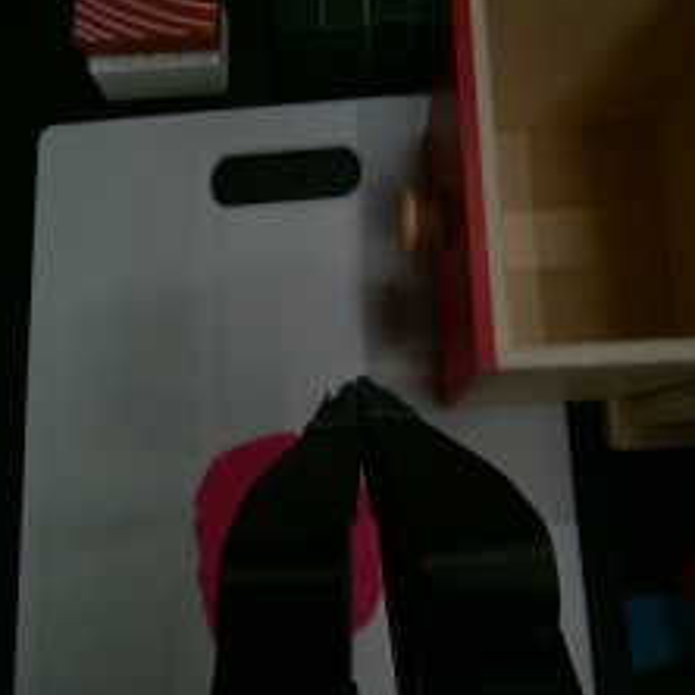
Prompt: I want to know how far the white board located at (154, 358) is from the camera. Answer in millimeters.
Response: 252

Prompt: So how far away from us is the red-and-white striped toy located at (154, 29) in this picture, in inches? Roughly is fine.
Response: 10

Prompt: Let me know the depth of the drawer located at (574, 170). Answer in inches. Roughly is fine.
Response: 10

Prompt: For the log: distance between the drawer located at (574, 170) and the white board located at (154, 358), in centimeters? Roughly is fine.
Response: 23

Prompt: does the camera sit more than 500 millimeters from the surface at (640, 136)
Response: No

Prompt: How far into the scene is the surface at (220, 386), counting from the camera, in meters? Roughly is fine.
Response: 0.25

